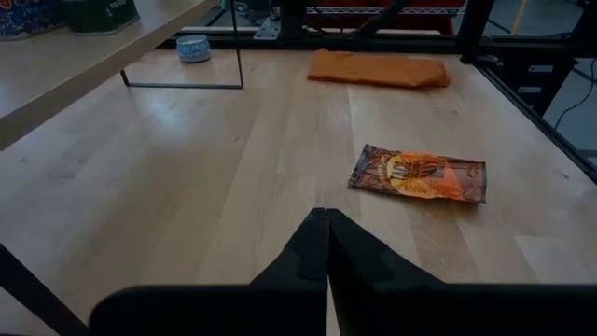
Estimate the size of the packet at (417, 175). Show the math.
Real span ≈ 12.3 cm
Opposite edges: (356, 166), (485, 185)
Span in pixels = √((485 − 356)² + (185 − 166)²) = 130 px
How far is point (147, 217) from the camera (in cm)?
27.4
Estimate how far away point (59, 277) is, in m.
0.227
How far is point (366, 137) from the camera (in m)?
0.377
